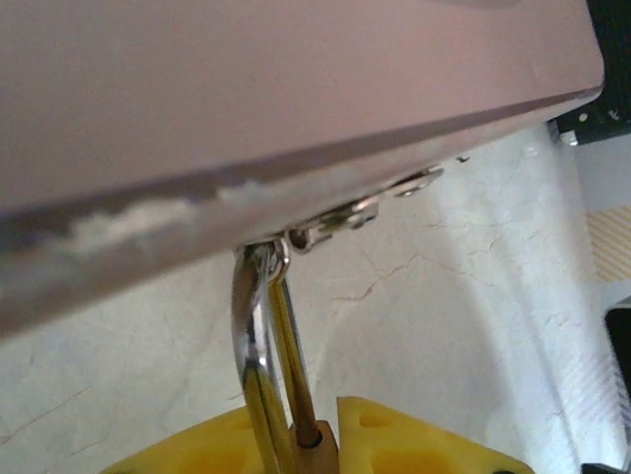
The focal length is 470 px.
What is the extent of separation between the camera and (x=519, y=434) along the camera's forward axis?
0.278 meters

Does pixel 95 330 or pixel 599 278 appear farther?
pixel 599 278

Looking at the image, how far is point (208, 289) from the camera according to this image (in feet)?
0.410

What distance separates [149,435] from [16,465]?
0.027m

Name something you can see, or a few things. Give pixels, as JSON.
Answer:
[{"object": "silver shackle", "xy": [251, 320]}]

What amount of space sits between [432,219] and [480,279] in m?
0.059

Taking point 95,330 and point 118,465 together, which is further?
point 95,330

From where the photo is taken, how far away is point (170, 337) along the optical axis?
114 mm

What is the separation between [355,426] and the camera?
0.245ft

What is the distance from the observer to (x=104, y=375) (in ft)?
0.329

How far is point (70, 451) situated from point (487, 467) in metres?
0.080

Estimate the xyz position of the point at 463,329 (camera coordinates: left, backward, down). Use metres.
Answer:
(-0.076, -0.241, 0.048)

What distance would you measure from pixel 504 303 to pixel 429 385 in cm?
11.2

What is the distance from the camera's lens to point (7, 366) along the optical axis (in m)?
0.087

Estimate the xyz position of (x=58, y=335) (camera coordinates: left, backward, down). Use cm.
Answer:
(5.3, -9.5, 2.0)

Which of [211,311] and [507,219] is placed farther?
[507,219]

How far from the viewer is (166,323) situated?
0.114m

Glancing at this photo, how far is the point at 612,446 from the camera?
0.461m
